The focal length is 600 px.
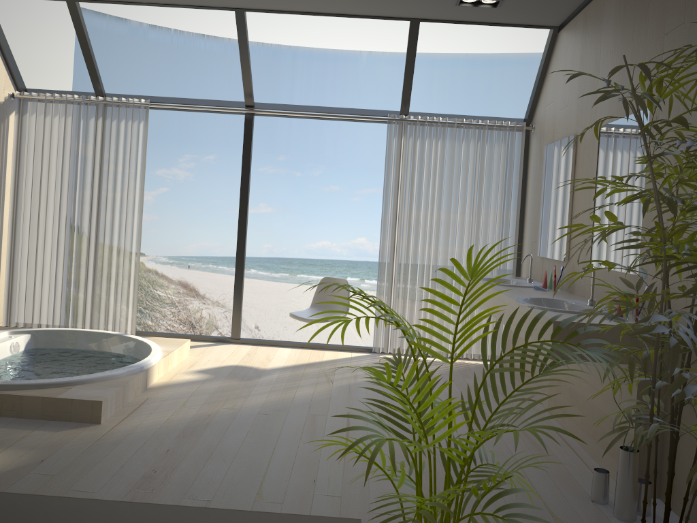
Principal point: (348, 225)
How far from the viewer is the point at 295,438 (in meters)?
3.18

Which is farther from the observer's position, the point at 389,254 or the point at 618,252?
the point at 389,254

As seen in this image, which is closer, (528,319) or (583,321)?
(583,321)

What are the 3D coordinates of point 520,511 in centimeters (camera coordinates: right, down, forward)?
(72, 120, 253)

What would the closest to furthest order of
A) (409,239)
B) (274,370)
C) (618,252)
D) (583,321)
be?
(583,321), (618,252), (274,370), (409,239)

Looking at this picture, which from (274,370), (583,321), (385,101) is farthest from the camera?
(385,101)

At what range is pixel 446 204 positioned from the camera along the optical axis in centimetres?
524

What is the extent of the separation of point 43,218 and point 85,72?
31.5 ft

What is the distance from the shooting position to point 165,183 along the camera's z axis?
14.8 m

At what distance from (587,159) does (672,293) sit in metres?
2.47

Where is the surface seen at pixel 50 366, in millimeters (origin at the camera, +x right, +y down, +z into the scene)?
(-2065, 980, 4178)

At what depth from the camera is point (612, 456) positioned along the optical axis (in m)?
2.94

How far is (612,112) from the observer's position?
3.53 m

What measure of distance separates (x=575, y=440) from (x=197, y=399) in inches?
88.7

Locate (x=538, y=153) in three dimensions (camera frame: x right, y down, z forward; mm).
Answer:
(1577, -597, 5013)

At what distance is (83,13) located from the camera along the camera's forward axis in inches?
535

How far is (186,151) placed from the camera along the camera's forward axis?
14967 mm

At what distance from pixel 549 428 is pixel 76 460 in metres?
2.28

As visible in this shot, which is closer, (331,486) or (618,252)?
(331,486)

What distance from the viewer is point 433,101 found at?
15.4 m

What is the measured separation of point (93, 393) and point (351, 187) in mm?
12537

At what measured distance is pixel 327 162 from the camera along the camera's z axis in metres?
15.6

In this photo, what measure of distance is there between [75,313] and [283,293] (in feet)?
34.1
